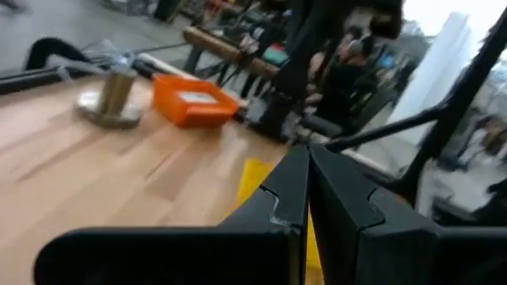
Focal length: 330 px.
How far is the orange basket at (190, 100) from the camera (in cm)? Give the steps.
Real size ≈ 16.9 cm
Edge pixels: (153, 97), (236, 111)
Size in the image = √((236 - 153)² + (111 - 97)²) = 84 px
Depth = focal length × real size / size in the image = 330 × 16.9 / 84 = 66.4 cm
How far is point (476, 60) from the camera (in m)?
0.75
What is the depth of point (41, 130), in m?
0.42
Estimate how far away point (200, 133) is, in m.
0.64
